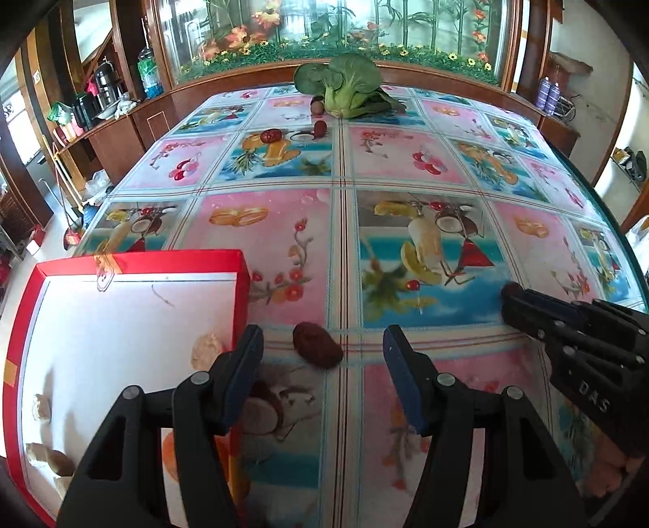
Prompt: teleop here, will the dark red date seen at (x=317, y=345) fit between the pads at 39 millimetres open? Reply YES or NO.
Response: YES

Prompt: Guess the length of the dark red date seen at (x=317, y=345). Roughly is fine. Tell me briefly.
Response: It comes to about 30 millimetres.

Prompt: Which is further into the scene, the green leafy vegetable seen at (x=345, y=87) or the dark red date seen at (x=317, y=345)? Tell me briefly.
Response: The green leafy vegetable is further away.

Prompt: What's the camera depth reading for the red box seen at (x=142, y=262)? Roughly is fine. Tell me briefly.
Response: 144 millimetres, roughly.

